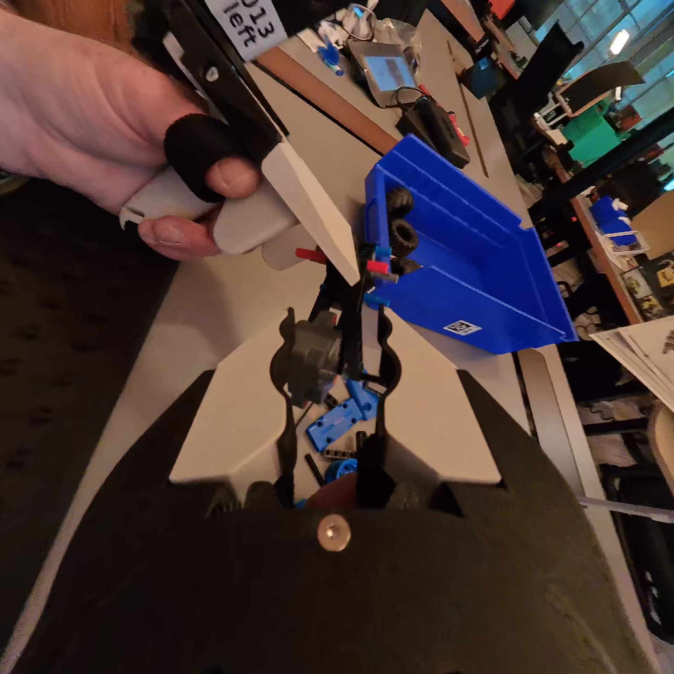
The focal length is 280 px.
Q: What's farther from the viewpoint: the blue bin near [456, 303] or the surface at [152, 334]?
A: The more distant is the blue bin near [456, 303].
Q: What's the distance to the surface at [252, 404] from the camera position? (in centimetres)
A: Roughly 7.9 cm.
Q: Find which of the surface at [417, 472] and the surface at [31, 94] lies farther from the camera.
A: The surface at [31, 94], I'd say.
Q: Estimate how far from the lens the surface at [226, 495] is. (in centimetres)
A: The camera is 6.2 cm from the surface at [226, 495].
